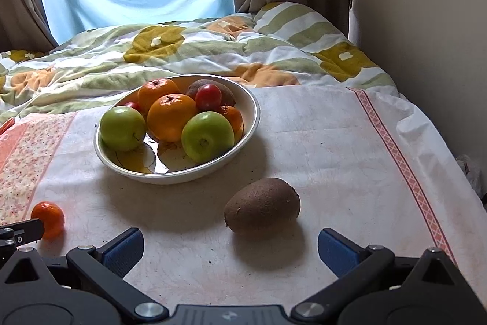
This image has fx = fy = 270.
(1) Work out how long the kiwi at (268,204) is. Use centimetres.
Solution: 6.4
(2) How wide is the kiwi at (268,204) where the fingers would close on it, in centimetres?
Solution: 4.4
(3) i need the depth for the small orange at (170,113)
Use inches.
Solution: 11.3
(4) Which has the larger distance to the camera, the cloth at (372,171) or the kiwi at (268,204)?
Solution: cloth
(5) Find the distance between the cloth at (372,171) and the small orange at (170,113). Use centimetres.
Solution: 23.0
